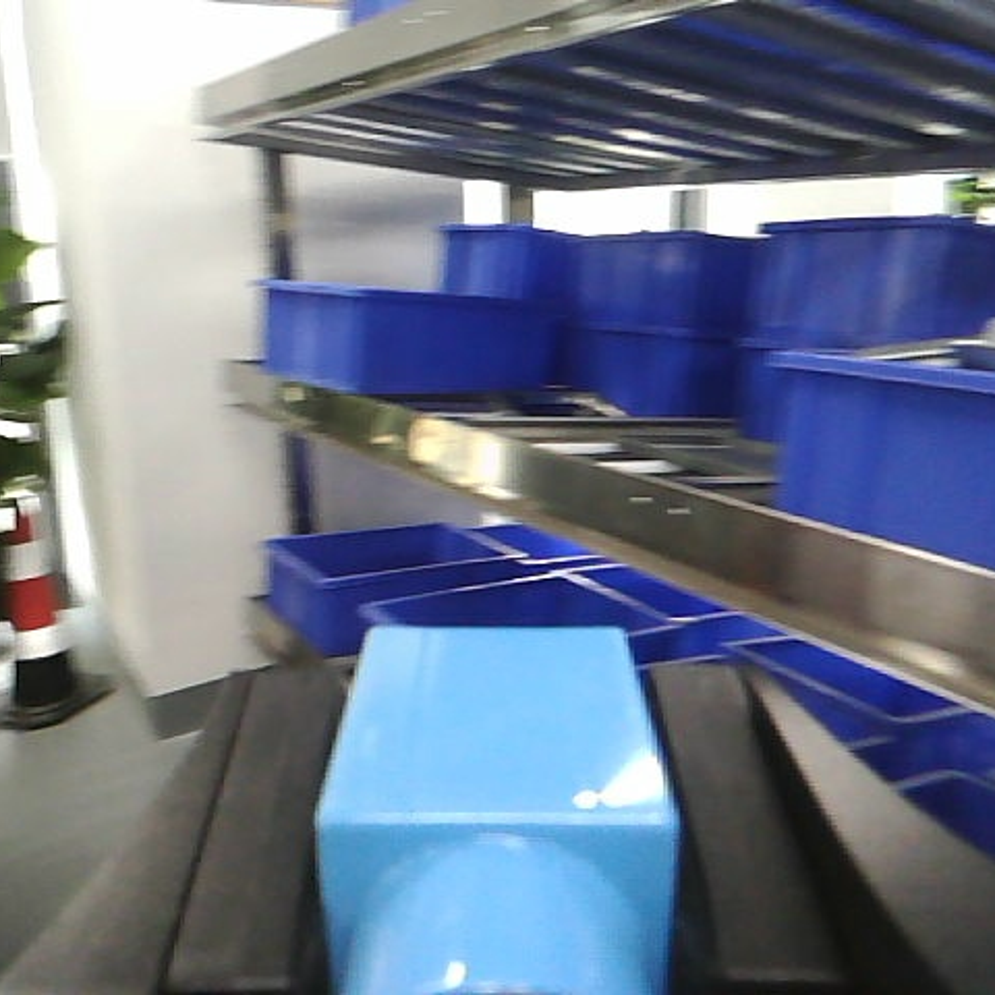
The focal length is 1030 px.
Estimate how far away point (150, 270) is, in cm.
239.1
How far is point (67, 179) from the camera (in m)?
2.552
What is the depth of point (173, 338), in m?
2.448
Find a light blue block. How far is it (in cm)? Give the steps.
Position in the image: (500, 817)
Edges: (318, 811), (674, 811)
Size in the image = 674 − 318 = 356 px
True size ≈ 2.8 cm
Depth = focal length × true size ÷ size in the image = 1030 × 2.8 ÷ 356 = 8.1 cm
